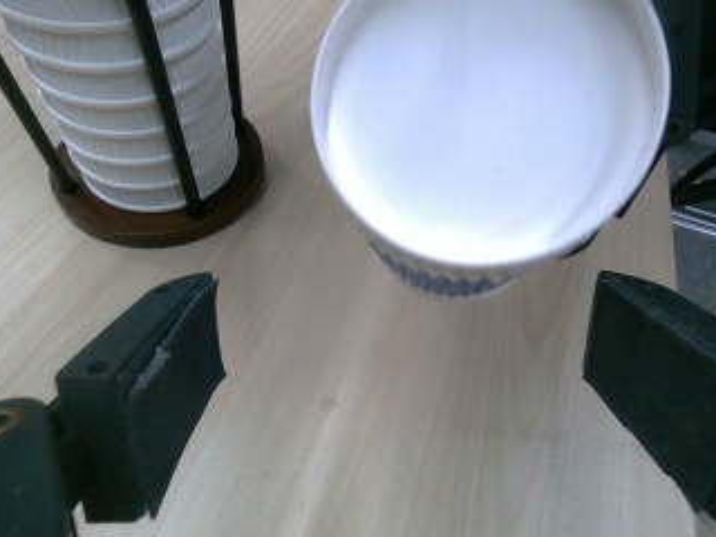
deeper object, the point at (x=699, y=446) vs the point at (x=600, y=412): The point at (x=600, y=412)
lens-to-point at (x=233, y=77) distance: 9.6 inches
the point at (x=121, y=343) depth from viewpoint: 2.9 inches
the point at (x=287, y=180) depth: 10.8 inches
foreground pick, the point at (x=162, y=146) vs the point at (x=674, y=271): The point at (x=162, y=146)
